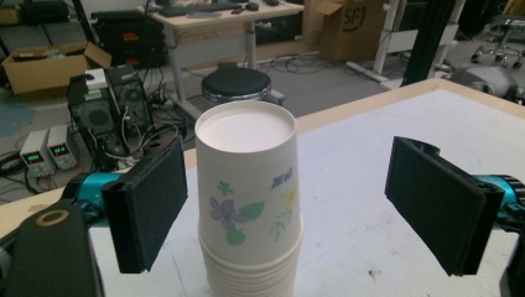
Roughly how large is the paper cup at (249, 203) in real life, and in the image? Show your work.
Physical size ≈ 9.6 cm
Opposite edges: (245, 101), (252, 263)
Size in the image = √((252 − 245)² + (263 − 101)²) = 162 px
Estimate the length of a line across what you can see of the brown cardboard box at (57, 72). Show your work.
Physical size ≈ 40.0 cm
Opposite edges: (55, 46), (60, 95)
Size in the image = √((60 − 55)² + (95 − 46)²) = 49 px
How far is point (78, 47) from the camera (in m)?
2.161
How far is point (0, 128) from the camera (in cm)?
169.2
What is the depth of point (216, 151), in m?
0.123
